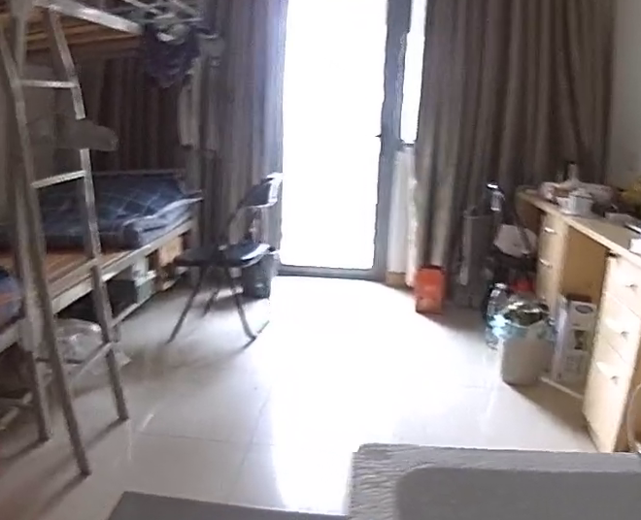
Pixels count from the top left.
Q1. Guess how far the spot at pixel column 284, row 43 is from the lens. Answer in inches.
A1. The depth is 143.4 in.

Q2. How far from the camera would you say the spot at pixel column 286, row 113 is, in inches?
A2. I'd say 148.8 in.

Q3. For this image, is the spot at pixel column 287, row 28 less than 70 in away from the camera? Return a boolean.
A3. False

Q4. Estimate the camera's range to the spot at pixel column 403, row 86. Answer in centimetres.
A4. Somewhere near 367.4 cm.

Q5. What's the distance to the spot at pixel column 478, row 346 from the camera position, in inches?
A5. 112.6 in or so.

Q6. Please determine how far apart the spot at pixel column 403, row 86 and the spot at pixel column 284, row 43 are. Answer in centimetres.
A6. Roughly 79.8 cm.

